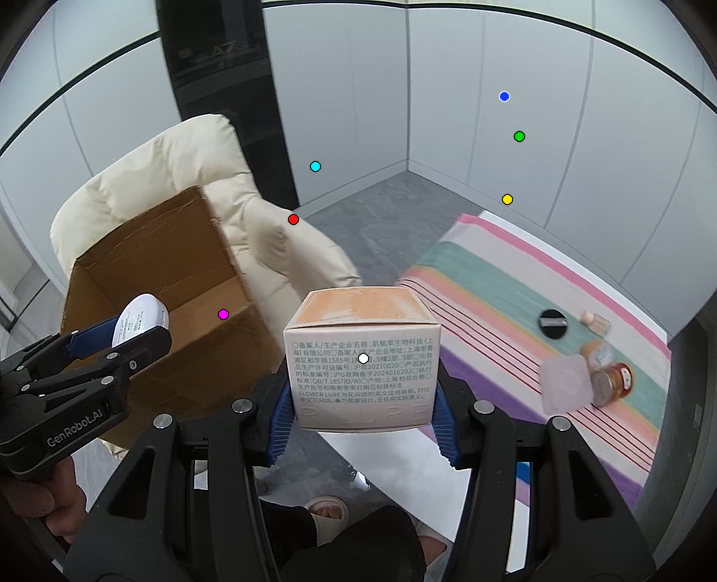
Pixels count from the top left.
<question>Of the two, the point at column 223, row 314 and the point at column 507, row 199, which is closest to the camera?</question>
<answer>The point at column 223, row 314.</answer>
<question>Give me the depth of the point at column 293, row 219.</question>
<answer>Roughly 17.6 inches.</answer>
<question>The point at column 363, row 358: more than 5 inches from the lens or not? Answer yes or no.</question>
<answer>No.</answer>
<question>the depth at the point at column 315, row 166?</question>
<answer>Roughly 46.9 inches.</answer>
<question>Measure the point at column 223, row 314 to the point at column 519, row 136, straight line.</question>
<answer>Roughly 49.2 inches.</answer>
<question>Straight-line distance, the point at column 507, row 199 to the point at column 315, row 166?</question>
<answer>Roughly 36.7 inches.</answer>
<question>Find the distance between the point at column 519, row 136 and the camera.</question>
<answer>Roughly 36.2 inches.</answer>
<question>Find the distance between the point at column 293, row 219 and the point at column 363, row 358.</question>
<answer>Roughly 15.8 inches.</answer>
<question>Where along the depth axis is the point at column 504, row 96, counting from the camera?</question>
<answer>Roughly 33.4 inches.</answer>
